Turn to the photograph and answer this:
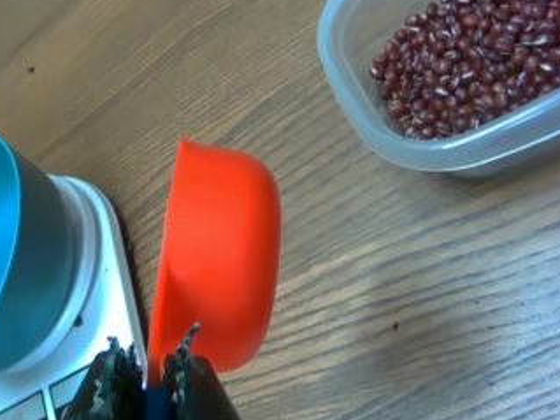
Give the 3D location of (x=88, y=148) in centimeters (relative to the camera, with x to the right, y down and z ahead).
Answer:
(-15.7, -5.1, 45.1)

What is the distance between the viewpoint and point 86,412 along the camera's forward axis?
6.8 centimetres

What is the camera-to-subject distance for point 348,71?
269mm

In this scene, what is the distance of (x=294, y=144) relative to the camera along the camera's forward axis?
0.355 meters

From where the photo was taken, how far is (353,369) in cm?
29.7

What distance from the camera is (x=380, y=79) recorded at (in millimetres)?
297

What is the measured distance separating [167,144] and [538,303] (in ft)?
0.819

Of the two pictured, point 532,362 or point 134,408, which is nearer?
point 134,408

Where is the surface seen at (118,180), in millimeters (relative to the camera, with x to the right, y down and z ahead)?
(-123, -23, 421)

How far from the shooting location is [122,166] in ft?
1.391

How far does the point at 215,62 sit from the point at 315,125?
0.347 feet

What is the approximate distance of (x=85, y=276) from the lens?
1.167ft

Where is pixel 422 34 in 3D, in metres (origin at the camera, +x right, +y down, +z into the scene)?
(0.069, -0.088, 0.296)

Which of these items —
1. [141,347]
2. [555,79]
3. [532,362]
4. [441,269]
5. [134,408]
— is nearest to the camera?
[134,408]

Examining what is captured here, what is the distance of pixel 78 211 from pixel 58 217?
32 mm

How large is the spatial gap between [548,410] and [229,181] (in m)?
0.192

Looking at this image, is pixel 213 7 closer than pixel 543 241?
No

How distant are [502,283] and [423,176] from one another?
6.4cm

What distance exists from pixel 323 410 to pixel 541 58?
18.7 cm

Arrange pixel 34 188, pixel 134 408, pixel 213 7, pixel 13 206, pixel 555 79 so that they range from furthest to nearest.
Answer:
pixel 213 7, pixel 13 206, pixel 34 188, pixel 555 79, pixel 134 408

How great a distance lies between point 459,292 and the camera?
287mm

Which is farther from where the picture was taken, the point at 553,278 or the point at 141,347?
the point at 141,347

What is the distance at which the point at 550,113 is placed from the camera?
8.71 inches
